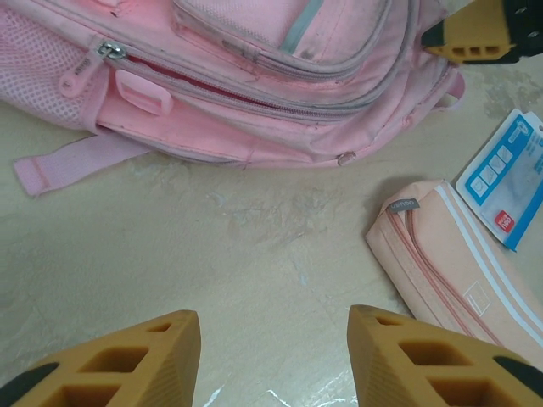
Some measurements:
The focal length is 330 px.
fingertips to the pink strap seen at (68, 160) along approach axis:
14.3 centimetres.
fingertip-to-pink strap seen at (68, 160) lateral offset:
Left by 13.8 centimetres.
